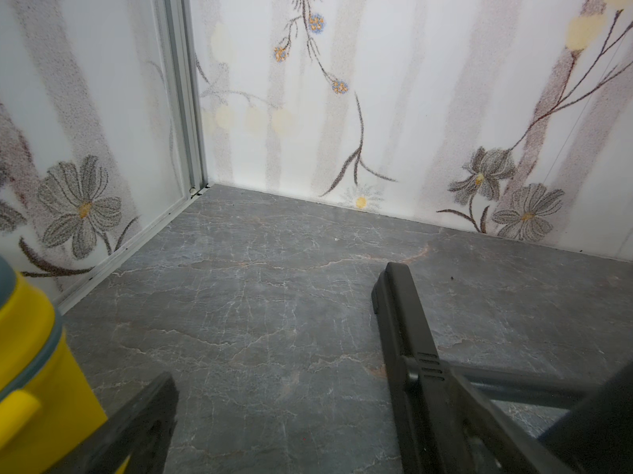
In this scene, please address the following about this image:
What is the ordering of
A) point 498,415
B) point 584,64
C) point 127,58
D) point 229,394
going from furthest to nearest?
1. point 584,64
2. point 127,58
3. point 229,394
4. point 498,415

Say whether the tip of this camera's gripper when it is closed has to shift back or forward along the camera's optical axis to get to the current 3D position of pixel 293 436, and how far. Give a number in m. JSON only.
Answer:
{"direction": "forward", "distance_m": 0.080}

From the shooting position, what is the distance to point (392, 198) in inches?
18.44

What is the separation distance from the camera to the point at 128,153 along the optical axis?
0.348 meters

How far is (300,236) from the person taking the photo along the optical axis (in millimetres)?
356

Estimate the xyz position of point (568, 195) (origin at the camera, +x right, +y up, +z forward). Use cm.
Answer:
(41.3, 6.4, 44.2)

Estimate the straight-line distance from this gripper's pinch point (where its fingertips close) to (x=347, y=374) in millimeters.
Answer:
131

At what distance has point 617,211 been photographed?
444mm

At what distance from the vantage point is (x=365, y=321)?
0.842 ft

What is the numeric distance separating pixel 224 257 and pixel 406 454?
0.778 ft

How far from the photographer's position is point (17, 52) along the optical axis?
22.2cm

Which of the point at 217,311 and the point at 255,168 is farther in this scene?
the point at 255,168

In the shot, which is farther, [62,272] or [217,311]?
[62,272]

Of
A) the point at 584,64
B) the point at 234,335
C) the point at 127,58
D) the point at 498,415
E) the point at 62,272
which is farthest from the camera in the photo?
the point at 584,64

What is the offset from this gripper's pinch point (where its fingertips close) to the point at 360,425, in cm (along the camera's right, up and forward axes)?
(3.2, -7.3, 9.0)

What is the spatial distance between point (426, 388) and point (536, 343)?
169 mm

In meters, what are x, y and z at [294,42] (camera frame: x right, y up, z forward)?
(-0.032, 0.266, 0.383)

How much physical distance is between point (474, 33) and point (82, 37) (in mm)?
467

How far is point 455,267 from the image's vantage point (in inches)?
13.52

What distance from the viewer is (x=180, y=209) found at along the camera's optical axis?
1.253 feet

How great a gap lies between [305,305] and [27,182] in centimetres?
28.8

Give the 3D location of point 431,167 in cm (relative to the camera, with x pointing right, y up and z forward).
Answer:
(19.2, 10.9, 44.5)

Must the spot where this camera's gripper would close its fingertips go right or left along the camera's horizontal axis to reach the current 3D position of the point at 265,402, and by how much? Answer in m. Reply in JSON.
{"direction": "left", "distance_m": 0.035}

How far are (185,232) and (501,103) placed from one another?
477 millimetres

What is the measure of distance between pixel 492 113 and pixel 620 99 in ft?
0.527

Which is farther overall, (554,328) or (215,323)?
(554,328)

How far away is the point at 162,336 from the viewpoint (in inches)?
8.62
